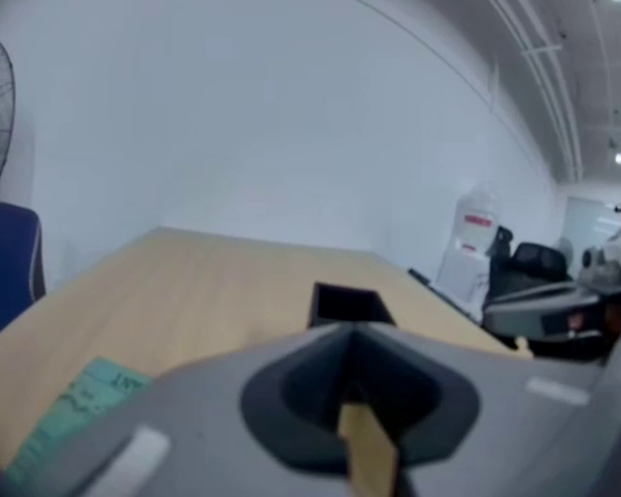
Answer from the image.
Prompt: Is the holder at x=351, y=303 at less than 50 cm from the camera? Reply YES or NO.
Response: YES

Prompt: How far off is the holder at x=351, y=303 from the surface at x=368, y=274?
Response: 42.5 cm

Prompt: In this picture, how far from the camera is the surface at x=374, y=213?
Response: 96.3 cm

